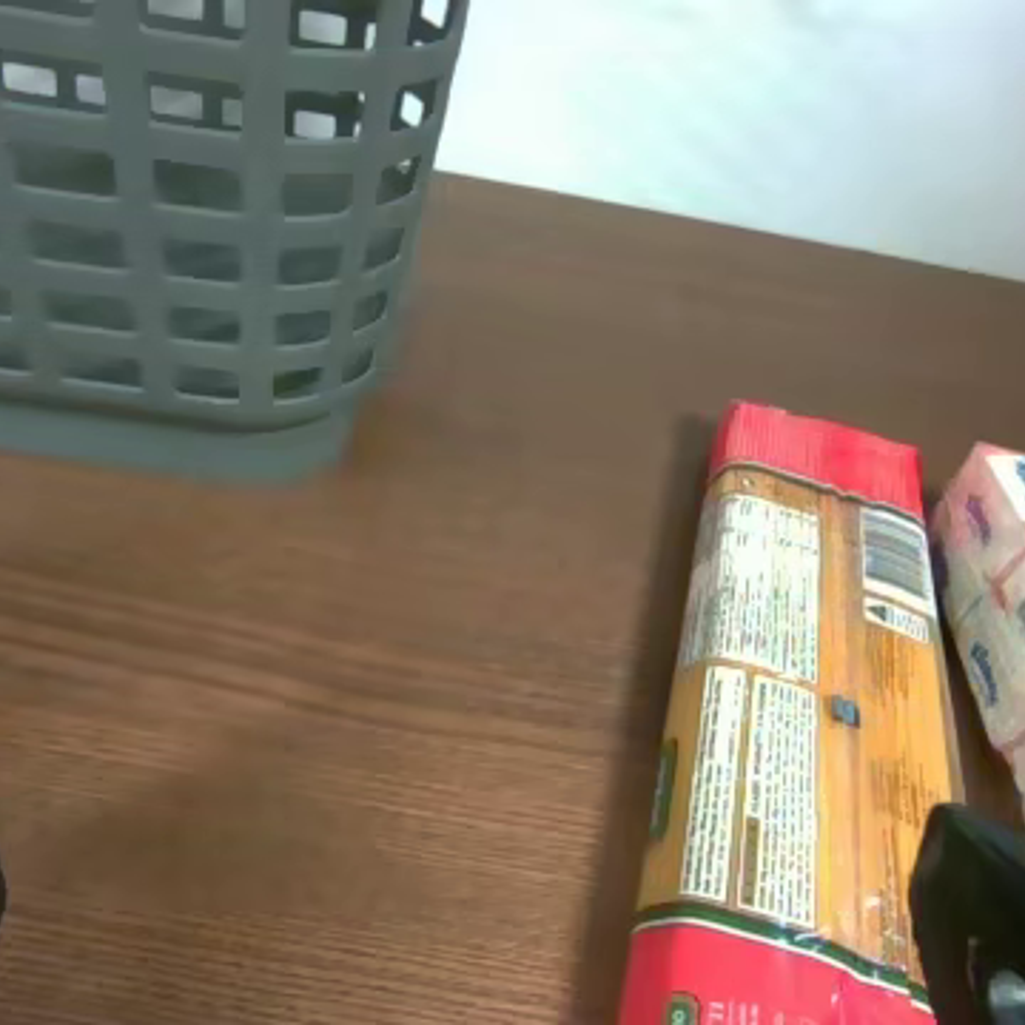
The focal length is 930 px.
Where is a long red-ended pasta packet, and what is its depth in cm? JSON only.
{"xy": [804, 770], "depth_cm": 24.9}
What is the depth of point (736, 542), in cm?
31.2
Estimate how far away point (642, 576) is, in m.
0.340
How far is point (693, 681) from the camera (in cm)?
27.3
